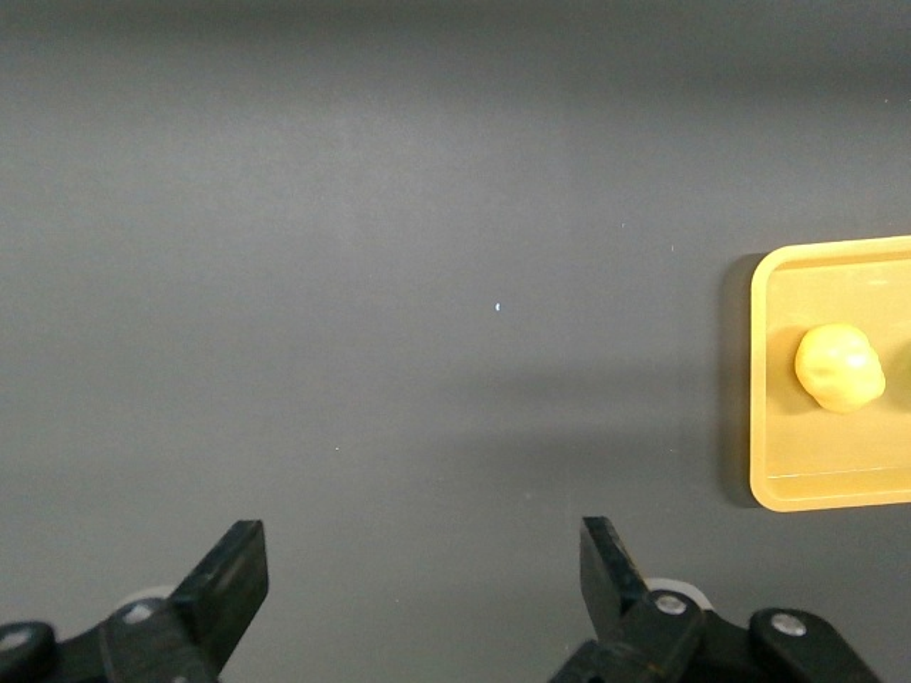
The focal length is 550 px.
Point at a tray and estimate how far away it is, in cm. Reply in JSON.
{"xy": [817, 458], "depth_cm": 56.5}
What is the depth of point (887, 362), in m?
0.547
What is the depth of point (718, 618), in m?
0.109
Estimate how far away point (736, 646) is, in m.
0.100
